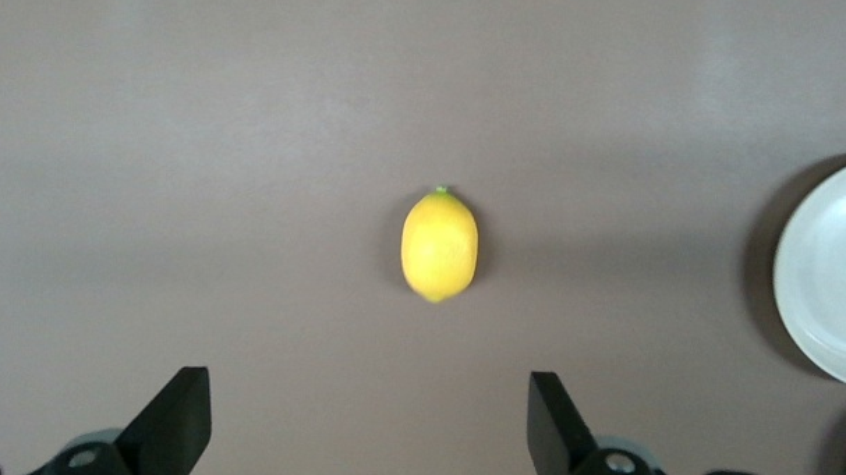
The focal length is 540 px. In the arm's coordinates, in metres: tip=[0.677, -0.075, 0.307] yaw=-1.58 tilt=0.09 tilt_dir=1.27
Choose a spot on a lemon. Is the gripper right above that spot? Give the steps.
Lemon: at (438, 250)
Where the gripper would land: (420, 252)
Error right in the image ≈ 0.014 m
Error up in the image ≈ 0.002 m
Image right, in the arm's axes = (cos(yaw), sin(yaw)) = (cos(-1.58), sin(-1.58)) = (-0.009, -1.000)
Image up, in the arm's axes = (-sin(yaw), cos(yaw)) = (1.000, -0.009)
Move = error right · image right + error up · image up = 0.014 · (-0.009, -1.000) + 0.002 · (1.000, -0.009) = (0.002, -0.014) m
New position = tip + move = (0.677, -0.075) + (0.002, -0.014) = (0.679, -0.089) m
Distance to move = √(0.002² + (-0.014)²) = 0.014 m
Lined up (within 0.02 m)? 0.014 < 0.02, so yes
